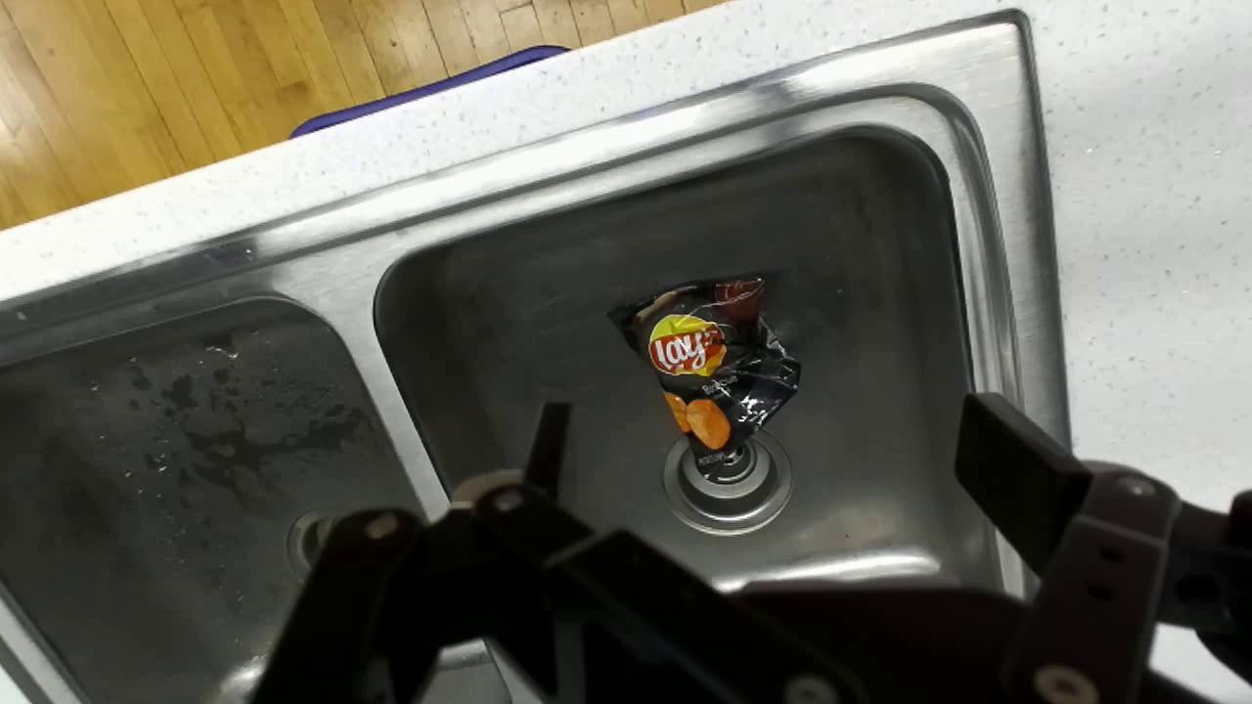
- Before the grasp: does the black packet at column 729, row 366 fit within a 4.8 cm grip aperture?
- nope
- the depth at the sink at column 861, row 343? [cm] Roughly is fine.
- The camera is 57 cm from the sink at column 861, row 343.
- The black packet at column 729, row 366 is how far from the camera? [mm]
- Approximately 539 mm.
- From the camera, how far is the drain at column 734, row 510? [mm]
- Approximately 652 mm.
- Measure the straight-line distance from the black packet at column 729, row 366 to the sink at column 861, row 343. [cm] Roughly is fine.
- Somewhere around 11 cm.
